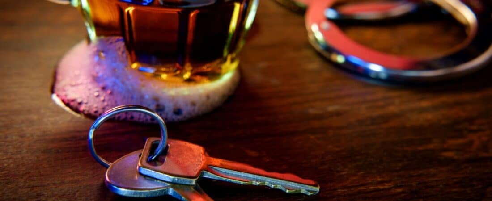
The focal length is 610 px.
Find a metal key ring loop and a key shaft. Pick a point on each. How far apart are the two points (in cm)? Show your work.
Metal key ring loop: pixel (121, 110), depth ≈ 17.5 cm
Key shaft: pixel (256, 177), depth ≈ 18.2 cm
Difference across the image ≈ 4.4 cm
Depth difference = 18.2 - 17.5 = 0.7 cm
Straight-line distance = sqrt(difference across the image^2 + depth difference^2) = sqrt(4.4^2 + 0.7^2) = 4.5 cm
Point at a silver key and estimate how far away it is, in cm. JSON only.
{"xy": [209, 167], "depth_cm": 18.0}
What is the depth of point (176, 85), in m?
0.22
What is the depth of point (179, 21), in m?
0.20
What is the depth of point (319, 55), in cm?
26.7
